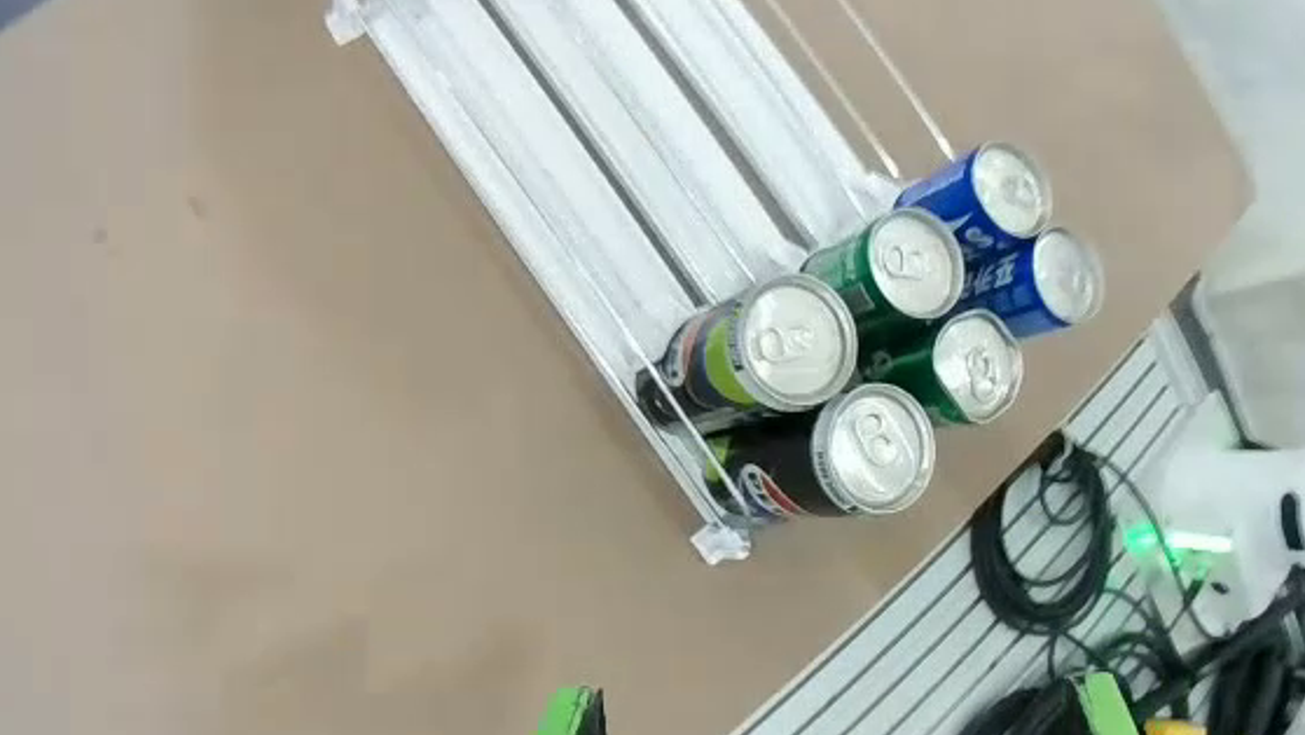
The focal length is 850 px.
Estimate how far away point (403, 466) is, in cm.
41.2
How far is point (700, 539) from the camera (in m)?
0.46
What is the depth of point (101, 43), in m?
0.36
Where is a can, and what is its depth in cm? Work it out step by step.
Position in the image: (850, 459)
Edges: (813, 414), (847, 514)
Span in the image = √((847 − 813)² + (514 − 414)²) = 106 px
Physical span ≈ 4.2 cm
Distance from the camera = focal length × physical span ÷ span in the image = 850 × 4.2 ÷ 106 = 33.7 cm
